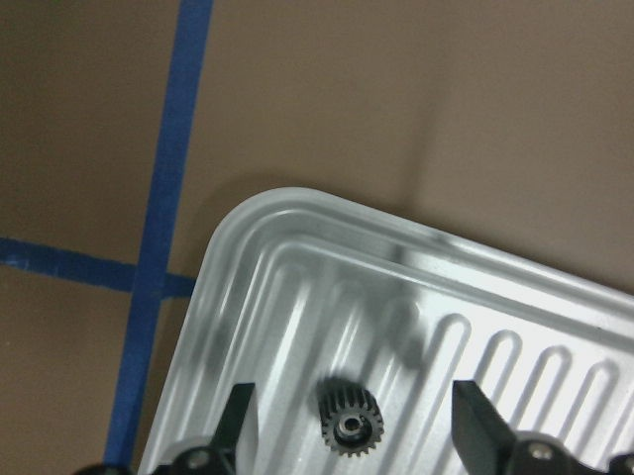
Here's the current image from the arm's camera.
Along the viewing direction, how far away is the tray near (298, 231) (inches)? 6.1 in
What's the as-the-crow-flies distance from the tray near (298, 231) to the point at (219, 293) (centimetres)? 3.4 cm
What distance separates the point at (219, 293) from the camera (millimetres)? 156 mm
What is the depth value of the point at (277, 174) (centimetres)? 15.4 cm
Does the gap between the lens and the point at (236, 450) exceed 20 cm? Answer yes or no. no
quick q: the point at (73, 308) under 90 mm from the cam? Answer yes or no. no
